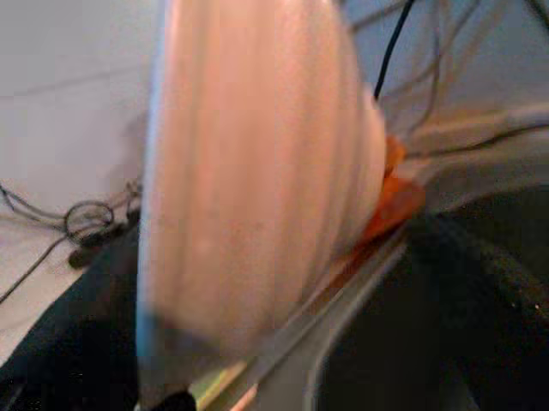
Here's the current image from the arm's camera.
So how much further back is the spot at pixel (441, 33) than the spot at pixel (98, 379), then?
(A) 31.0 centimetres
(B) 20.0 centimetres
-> (A) 31.0 centimetres
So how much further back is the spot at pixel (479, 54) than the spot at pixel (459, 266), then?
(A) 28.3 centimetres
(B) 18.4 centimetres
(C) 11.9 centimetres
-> (A) 28.3 centimetres
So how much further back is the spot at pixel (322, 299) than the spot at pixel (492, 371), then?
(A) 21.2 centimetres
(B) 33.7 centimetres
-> (A) 21.2 centimetres
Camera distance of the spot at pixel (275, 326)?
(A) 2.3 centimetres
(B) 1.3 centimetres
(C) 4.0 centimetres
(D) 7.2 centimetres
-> (D) 7.2 centimetres
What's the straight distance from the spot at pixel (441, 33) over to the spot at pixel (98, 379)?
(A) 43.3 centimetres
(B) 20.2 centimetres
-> (A) 43.3 centimetres
